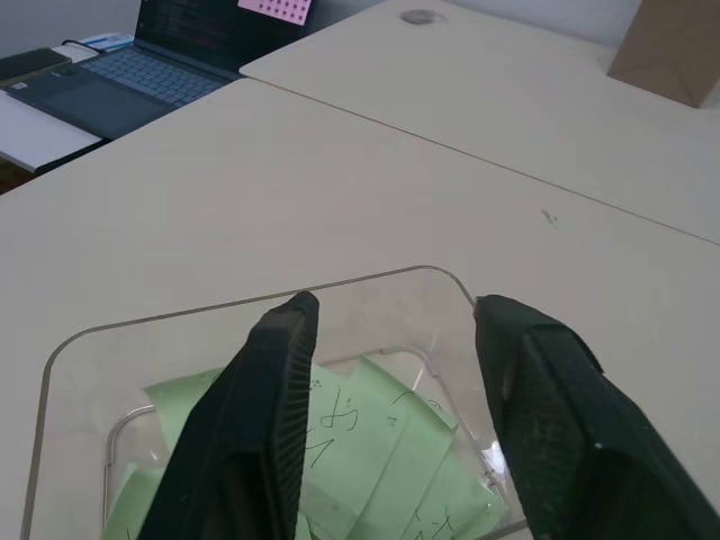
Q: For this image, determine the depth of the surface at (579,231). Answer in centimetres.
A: 32.9 cm from the camera.
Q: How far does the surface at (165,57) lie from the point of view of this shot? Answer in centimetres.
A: That's 74.5 cm.
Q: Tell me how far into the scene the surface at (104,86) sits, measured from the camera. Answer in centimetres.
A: 64.3 cm.
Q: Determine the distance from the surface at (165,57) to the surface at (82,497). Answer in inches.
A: Around 30.2 in, point to point.
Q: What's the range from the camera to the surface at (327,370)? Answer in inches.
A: Close to 8.4 in.
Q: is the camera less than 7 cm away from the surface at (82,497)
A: no
